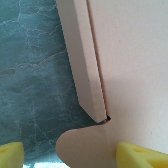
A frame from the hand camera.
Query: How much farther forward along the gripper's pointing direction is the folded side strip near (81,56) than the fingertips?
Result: 22 millimeters
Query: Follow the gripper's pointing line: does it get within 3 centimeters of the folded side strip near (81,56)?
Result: nope
